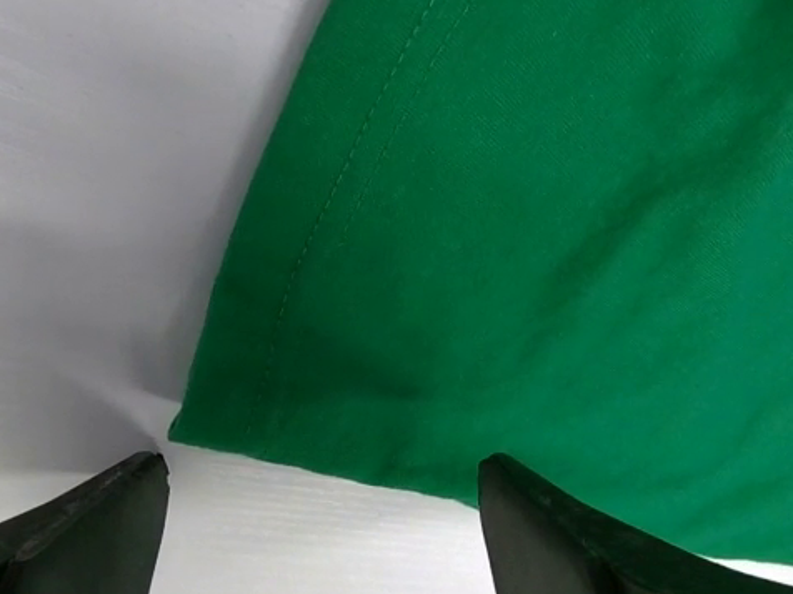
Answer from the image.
The TCP must translate sideways to align with the green t-shirt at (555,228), by 5.0 cm to the right.
The camera depth at the green t-shirt is 13.8 cm.
